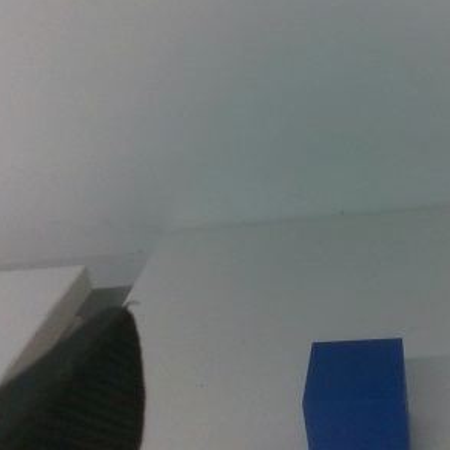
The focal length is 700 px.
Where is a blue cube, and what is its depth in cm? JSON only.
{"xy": [356, 419], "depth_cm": 34.0}
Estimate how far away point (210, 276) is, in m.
0.572
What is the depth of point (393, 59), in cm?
59.3
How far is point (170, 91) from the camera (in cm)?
60.9
